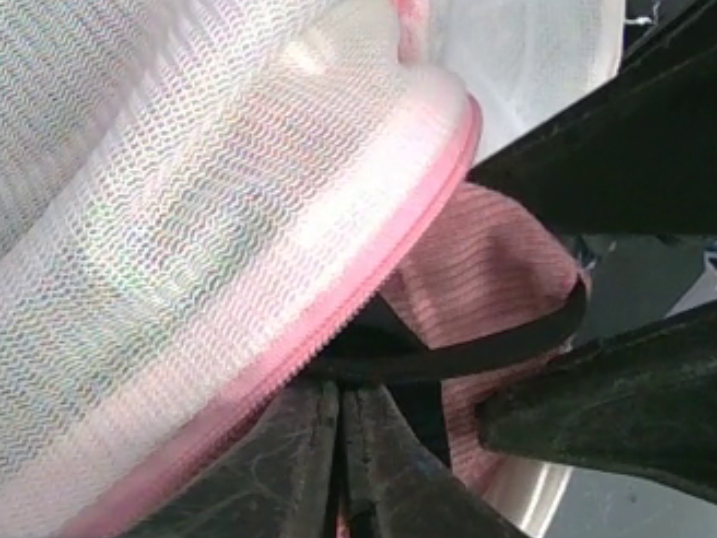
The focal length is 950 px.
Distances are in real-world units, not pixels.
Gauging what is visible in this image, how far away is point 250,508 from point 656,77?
0.359 feet

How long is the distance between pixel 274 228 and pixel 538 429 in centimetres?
5.4

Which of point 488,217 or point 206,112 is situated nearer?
point 206,112

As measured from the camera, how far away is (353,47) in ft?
0.461

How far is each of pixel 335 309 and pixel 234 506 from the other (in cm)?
4.1

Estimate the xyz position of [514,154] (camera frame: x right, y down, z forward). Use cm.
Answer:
(2.9, -2.1, 17.4)

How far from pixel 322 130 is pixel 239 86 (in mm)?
13

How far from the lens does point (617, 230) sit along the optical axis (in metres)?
0.184

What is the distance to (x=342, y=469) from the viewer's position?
10.6 centimetres

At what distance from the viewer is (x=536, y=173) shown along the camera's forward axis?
173mm

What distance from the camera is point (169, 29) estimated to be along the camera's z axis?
0.133 meters

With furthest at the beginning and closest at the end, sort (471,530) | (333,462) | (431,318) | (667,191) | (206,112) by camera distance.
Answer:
(667,191)
(431,318)
(206,112)
(333,462)
(471,530)

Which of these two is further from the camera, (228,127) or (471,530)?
(228,127)

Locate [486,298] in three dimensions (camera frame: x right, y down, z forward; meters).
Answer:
(0.021, 0.005, 0.155)

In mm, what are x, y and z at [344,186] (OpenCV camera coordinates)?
(-2, -11, 128)

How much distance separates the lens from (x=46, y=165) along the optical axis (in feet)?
0.453

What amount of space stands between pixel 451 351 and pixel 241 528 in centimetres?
6.4

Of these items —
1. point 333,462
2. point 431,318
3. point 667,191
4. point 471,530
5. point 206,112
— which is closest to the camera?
point 471,530

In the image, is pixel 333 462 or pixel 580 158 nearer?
pixel 333 462

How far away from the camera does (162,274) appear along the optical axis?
0.123 meters

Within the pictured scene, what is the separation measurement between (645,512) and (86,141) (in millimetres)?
422

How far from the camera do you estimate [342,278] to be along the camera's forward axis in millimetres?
124

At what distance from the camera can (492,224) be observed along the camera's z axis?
0.521 ft
